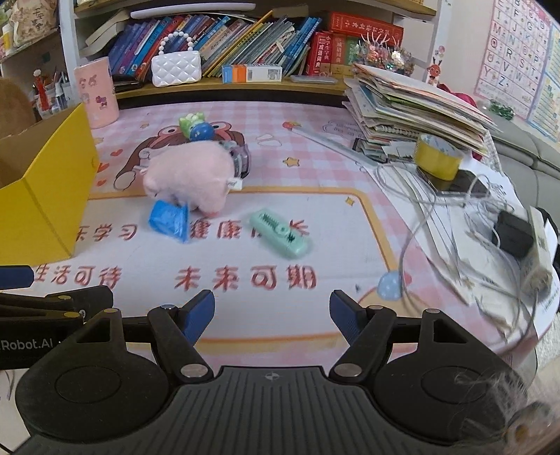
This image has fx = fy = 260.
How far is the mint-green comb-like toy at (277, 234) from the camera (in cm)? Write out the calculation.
Actual size ≈ 2.9 cm
Opposite edges: (270, 245), (287, 223)
Size in the image = √((287 - 270)² + (245 - 223)²) = 28 px
Depth = focal length · actual size / size in the image = 260 · 2.9 / 28 = 26.9 cm
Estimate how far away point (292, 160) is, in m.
0.398
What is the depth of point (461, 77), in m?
0.726
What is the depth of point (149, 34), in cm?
49.2
